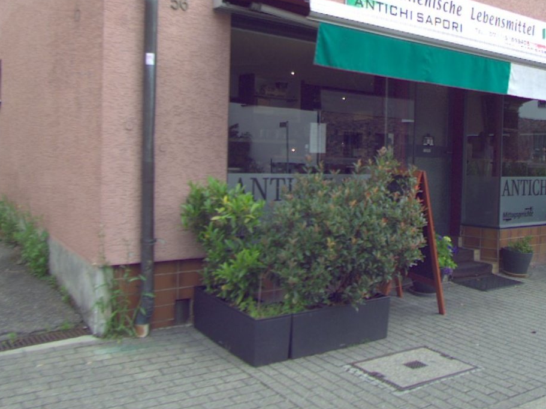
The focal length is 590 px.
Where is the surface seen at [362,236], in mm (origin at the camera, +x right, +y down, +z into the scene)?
(662, 227, 4375)

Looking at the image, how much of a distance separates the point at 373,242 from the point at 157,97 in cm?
201

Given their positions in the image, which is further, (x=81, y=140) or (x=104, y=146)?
(x=81, y=140)

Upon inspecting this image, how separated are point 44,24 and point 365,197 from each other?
12.4 feet

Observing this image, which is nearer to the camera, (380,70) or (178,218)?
(380,70)

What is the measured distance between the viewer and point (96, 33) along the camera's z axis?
468cm

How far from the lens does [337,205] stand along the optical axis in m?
4.36

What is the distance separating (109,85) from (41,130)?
1934 mm

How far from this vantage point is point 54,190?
18.8 ft

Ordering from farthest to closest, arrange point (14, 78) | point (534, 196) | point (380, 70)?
point (534, 196) → point (14, 78) → point (380, 70)

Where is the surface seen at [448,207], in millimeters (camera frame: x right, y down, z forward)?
(2446, 40, 8211)

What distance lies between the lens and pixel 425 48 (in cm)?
465

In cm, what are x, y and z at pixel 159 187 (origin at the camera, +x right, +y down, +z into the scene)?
(-91, -13, 485)

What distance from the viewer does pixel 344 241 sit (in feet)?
14.6

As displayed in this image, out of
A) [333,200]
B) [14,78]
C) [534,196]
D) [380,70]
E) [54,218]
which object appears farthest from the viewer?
[534,196]

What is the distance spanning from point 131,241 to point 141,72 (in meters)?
1.28

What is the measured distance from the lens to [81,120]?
16.5 feet

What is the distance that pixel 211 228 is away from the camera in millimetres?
4702

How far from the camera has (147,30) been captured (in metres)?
4.61

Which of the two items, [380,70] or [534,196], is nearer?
[380,70]

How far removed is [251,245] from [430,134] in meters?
4.21

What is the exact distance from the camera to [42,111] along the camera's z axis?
19.9 ft

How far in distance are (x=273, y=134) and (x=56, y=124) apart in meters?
3.11
